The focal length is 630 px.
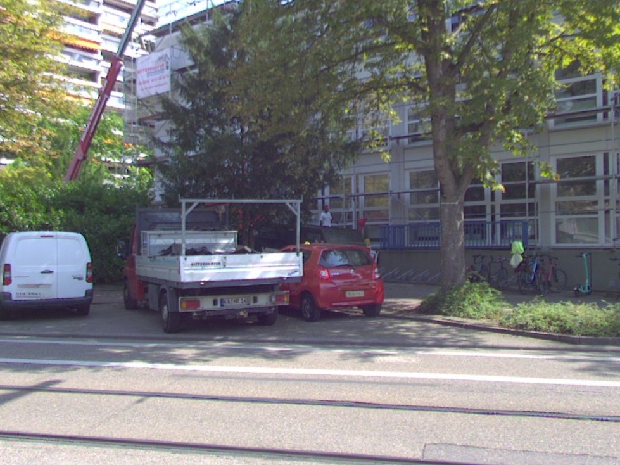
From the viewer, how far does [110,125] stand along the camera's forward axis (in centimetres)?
5142

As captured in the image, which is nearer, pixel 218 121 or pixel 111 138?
pixel 218 121

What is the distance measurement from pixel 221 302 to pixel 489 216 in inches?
543

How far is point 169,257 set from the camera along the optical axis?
34.0 ft

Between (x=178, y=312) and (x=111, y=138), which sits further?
(x=111, y=138)

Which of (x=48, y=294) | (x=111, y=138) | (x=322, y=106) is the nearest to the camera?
(x=48, y=294)

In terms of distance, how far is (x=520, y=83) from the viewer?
37.2 feet

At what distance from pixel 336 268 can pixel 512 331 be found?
3.39m

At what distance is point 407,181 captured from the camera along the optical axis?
78.5 ft

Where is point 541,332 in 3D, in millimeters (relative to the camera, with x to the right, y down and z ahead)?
(3487, 1465, 9581)

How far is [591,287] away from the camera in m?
17.7

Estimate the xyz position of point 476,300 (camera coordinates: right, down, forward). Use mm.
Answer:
(3140, 1239, 11933)

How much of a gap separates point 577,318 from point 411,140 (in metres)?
15.5

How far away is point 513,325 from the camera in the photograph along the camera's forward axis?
1010 centimetres

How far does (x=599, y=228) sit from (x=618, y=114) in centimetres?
344

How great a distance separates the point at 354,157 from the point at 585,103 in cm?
838

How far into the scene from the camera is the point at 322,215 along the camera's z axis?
80.8 feet

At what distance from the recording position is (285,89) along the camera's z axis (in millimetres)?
12125

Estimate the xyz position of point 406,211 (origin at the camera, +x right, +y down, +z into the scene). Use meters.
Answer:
(3.68, -0.79, 23.93)

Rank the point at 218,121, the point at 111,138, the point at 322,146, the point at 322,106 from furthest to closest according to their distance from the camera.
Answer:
the point at 111,138 → the point at 218,121 → the point at 322,146 → the point at 322,106

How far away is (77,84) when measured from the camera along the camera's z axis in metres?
16.5

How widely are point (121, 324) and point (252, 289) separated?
251 centimetres

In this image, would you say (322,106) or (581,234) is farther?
(581,234)
